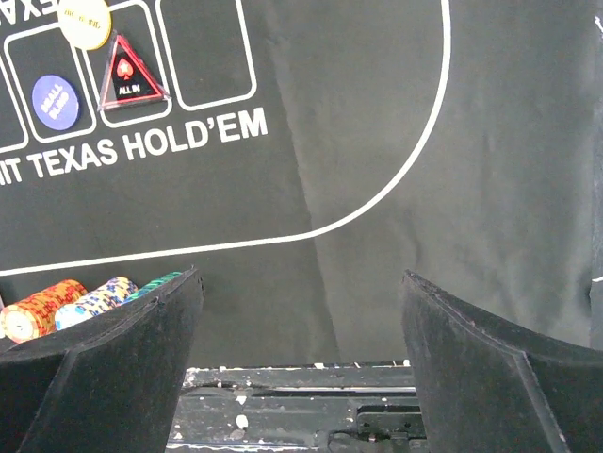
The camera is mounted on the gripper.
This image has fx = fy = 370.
<question>Operator check: the blue disc at (55,99) left or right of TCP?</question>
<answer>Left.</answer>
<question>How far does the TCP still need to travel forward to reach the level of the yellow disc at (85,19)? Roughly is fine.</question>
<answer>26 centimeters.</answer>
<question>I need to center on the yellow disc at (85,19). Shift left or right?</question>
<answer>Left.</answer>
<question>does the tool need to go right to center on the red triangle marker
Write 1 for yes and 0 for no.</question>
<answer>0</answer>
